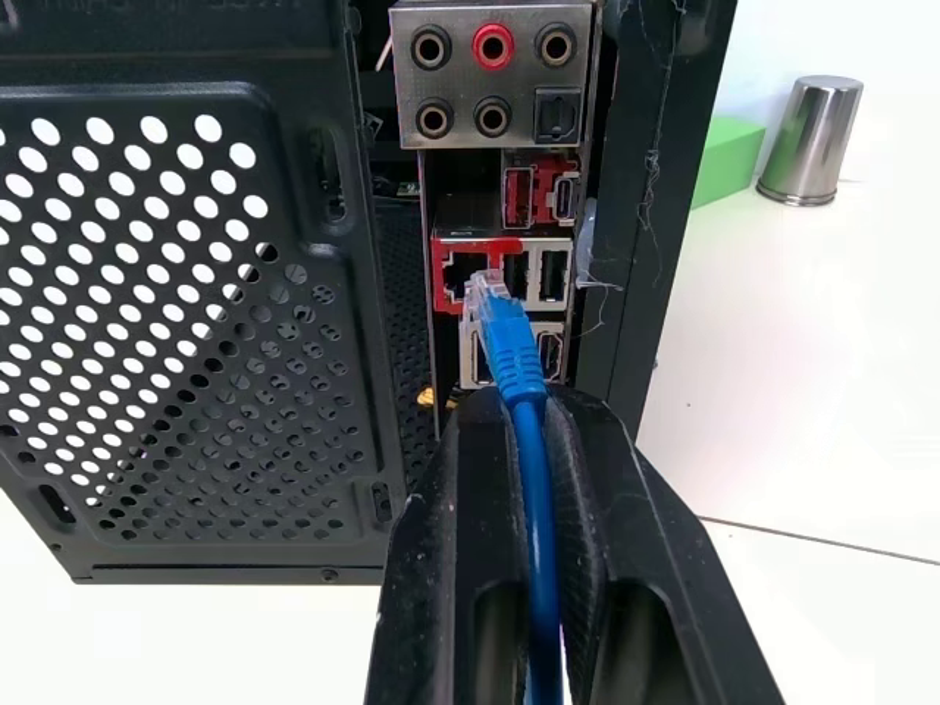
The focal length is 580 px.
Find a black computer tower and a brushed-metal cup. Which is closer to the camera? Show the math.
Black computer tower: pixel (191, 266), depth ≈ 13.3 cm
Brushed-metal cup: pixel (807, 141), depth ≈ 44.1 cm
Comparison: 13.3 < 44.1
Closer to the camera: black computer tower
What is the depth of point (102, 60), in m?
0.109
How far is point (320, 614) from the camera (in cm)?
19.9
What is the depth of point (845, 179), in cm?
50.5
